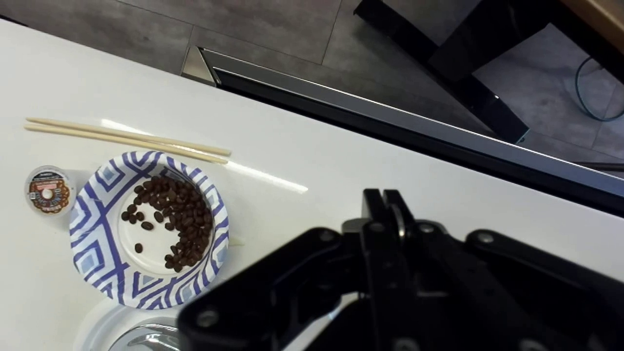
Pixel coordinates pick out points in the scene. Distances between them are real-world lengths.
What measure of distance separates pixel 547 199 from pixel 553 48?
1.004 meters

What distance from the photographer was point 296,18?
118.0 cm

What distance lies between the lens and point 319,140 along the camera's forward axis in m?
0.357

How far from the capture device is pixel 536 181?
0.389 metres

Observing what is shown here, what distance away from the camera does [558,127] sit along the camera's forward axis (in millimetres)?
1123

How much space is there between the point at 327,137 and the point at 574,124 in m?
1.108

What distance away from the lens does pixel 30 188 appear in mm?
331

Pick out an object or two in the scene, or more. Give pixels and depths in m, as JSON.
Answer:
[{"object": "bright counter", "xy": [302, 156], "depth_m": 0.360}]

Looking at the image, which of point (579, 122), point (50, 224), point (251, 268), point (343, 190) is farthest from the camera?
point (579, 122)

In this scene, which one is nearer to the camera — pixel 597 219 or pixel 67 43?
pixel 597 219

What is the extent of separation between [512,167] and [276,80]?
0.276 meters

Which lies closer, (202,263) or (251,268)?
(251,268)

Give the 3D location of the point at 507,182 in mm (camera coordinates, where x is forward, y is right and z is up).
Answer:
(346, 186, -6)

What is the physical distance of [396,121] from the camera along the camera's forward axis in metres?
0.392

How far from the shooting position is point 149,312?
37.7 centimetres

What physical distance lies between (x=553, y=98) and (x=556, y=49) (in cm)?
14.9

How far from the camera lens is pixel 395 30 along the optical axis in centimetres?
102.7

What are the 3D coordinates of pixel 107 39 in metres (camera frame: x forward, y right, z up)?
(1.205, -0.700, 0.462)
